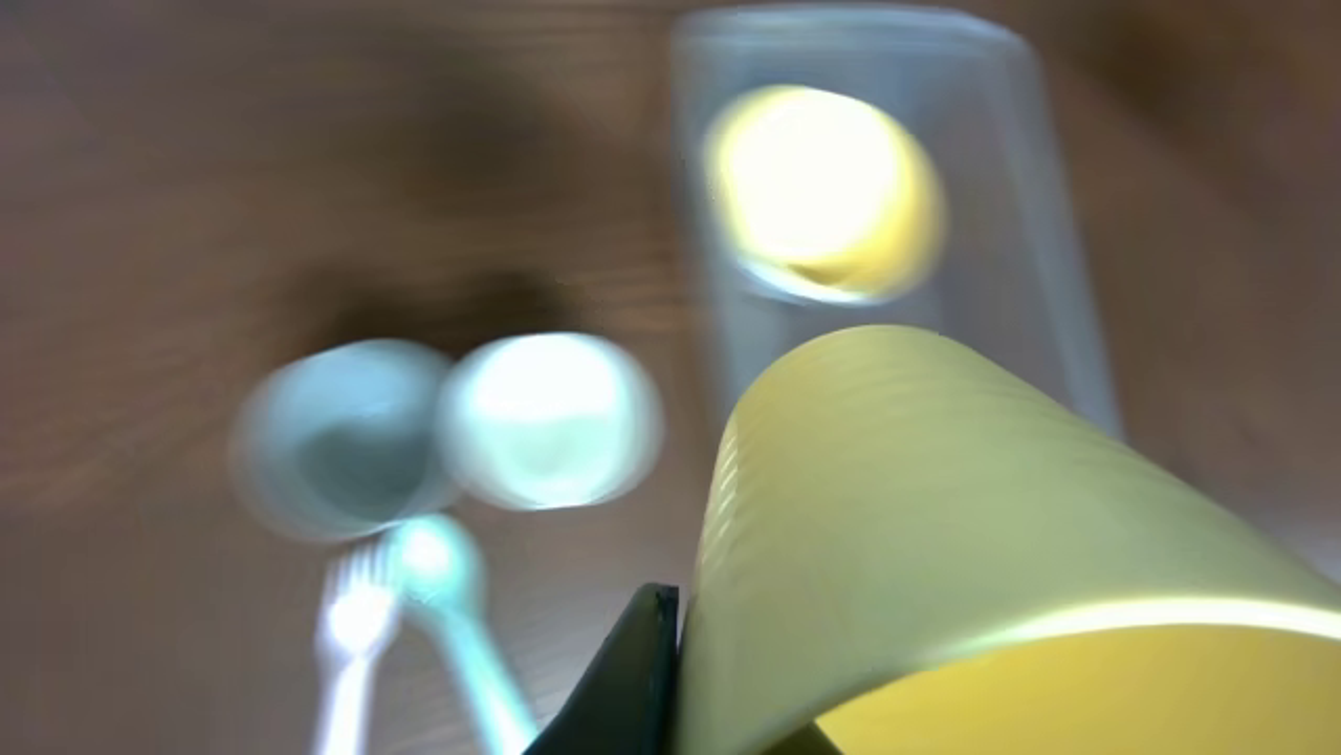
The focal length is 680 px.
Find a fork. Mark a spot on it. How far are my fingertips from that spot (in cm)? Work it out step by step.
Where the fingertips would meet: at (669, 620), depth ~ 9.5 cm
Fork: at (361, 598), depth ~ 33.9 cm
Forward = object depth - fingertip depth = 33.9 - 9.5 = 24.4 cm
Right of the fingertips ~ -15.7 cm
Down from the fingertips ~ 7.7 cm
Distance = sqrt(forward**2 + right**2 + down**2) = sqrt(24.4**2 + (-15.7)**2 + 7.7**2) = 30.0 cm
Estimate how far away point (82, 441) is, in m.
0.32
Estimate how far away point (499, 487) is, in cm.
29.1
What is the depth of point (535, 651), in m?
0.36
